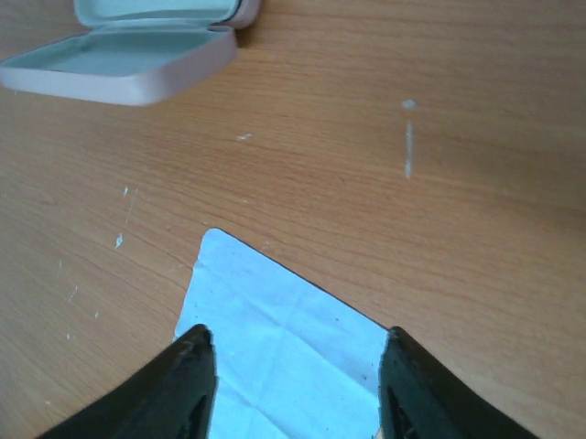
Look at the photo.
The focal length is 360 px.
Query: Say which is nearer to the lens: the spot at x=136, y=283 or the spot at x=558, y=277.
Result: The spot at x=558, y=277
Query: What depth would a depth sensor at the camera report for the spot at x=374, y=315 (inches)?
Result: 6.5 inches
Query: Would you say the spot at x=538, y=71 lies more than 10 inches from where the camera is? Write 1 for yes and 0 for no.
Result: 0
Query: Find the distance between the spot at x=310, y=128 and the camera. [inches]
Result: 7.0 inches
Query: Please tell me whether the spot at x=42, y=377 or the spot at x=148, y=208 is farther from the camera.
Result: The spot at x=42, y=377
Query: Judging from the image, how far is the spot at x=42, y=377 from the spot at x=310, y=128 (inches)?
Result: 14.2 inches
